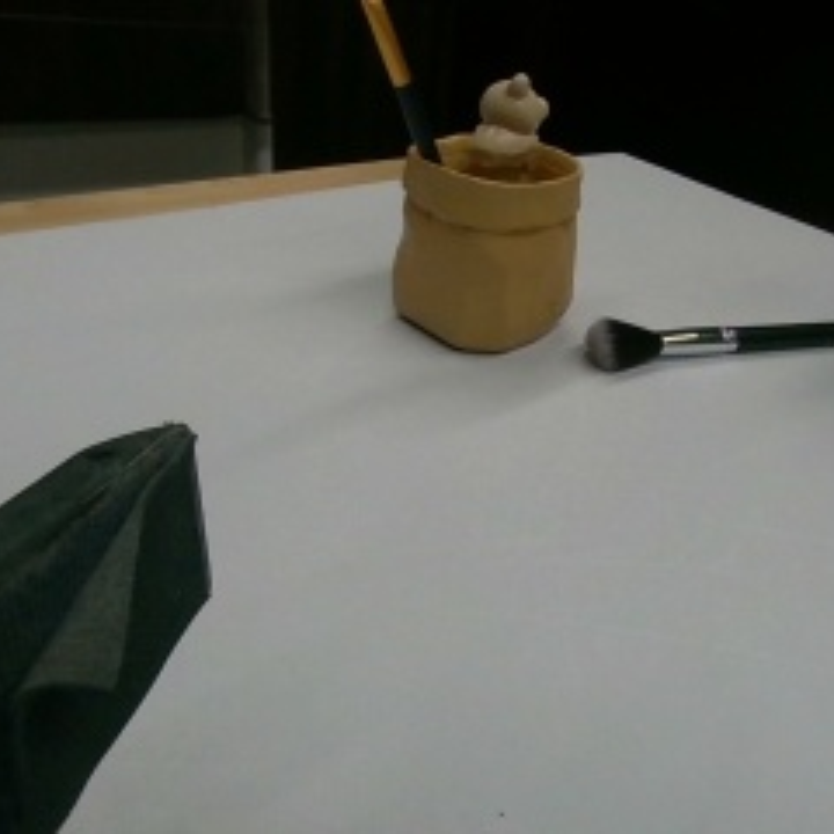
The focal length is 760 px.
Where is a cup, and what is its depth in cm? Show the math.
Location: (484, 251)
Opposite edges: (400, 236), (573, 255)
Span in the image = sqrt((573 - 400)**2 + (255 - 236)**2) = 174 px
Actual span ~ 7.6 cm
Distance = focal length * actual span / span in the image = 760 * 7.6 / 174 = 33.2 cm
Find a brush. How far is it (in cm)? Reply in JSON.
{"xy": [623, 345], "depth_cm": 33.5}
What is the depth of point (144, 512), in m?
0.08
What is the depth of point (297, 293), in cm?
36.2
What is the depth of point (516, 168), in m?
0.35
